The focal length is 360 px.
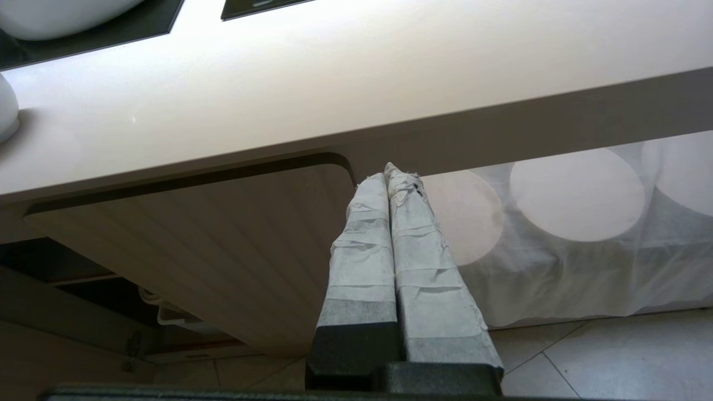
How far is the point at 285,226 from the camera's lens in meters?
0.44

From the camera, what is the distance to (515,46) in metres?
0.35

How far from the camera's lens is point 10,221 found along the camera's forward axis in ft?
1.35

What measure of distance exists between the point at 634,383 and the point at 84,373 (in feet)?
4.56

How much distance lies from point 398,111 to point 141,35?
44.8 cm

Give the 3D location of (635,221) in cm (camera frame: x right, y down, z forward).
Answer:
(51.9, 3.8, 65.8)

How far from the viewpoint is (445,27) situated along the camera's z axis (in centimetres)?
39.4

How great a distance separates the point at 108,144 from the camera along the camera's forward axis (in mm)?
383

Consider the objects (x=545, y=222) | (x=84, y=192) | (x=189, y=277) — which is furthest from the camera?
(x=545, y=222)

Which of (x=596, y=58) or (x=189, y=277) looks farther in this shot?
(x=189, y=277)

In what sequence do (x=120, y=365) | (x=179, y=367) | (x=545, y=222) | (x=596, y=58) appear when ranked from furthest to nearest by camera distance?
(x=179, y=367) > (x=120, y=365) > (x=545, y=222) > (x=596, y=58)

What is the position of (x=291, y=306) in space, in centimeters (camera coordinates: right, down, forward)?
(-13.0, 20.3, 68.7)

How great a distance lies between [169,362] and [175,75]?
103.8 cm

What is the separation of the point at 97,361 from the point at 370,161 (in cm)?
102.0

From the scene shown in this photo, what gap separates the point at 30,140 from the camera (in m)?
0.42

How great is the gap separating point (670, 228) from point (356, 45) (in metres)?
0.69

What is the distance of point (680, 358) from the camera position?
890 millimetres

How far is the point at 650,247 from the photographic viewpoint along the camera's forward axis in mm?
665

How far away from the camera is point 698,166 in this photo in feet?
2.31

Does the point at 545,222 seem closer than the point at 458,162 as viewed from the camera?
No

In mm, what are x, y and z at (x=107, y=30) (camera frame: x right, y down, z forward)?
(-399, -272, 559)

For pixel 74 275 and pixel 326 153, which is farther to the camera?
pixel 74 275

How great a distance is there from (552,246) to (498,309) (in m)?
0.20
